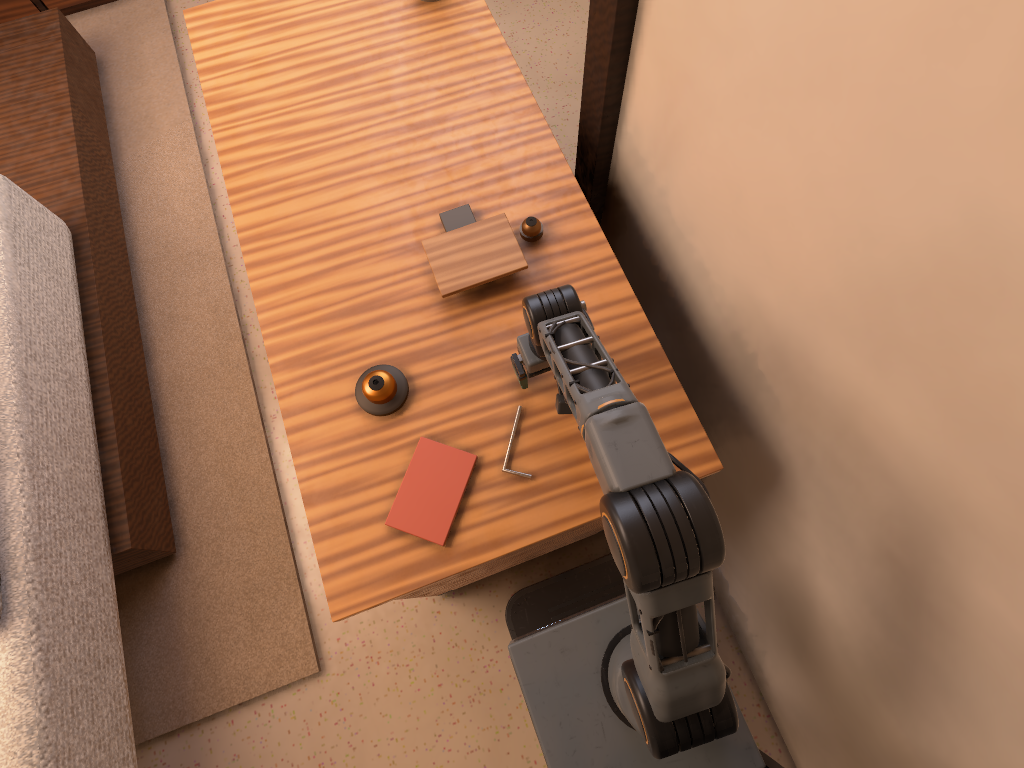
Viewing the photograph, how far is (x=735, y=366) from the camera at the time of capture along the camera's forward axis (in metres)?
1.06

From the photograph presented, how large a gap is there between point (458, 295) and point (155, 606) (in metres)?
1.48

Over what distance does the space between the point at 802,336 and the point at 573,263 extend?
40.5cm

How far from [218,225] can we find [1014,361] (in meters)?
2.42

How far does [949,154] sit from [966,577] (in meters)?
0.50

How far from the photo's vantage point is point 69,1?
2.56 meters

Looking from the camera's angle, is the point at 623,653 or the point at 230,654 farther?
the point at 230,654

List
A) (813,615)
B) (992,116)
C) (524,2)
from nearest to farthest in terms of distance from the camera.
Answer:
1. (992,116)
2. (813,615)
3. (524,2)

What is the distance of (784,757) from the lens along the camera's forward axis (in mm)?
1559

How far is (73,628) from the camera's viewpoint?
4.378ft

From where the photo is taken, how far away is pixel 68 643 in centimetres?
130.6

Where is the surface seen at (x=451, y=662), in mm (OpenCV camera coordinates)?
(-178, 819, 1674)

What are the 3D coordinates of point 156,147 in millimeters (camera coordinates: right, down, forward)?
(-1463, -973, 2343)

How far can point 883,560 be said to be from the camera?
835 mm

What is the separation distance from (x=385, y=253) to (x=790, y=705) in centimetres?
144.9

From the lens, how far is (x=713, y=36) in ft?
2.57

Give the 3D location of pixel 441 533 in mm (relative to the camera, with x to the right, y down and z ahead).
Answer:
(-109, 231, 879)

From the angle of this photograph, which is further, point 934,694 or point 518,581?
point 518,581

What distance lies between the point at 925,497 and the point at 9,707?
168.4cm

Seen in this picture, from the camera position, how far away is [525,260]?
0.99m

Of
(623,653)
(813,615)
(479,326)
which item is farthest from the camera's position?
(813,615)

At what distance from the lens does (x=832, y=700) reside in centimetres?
117.6
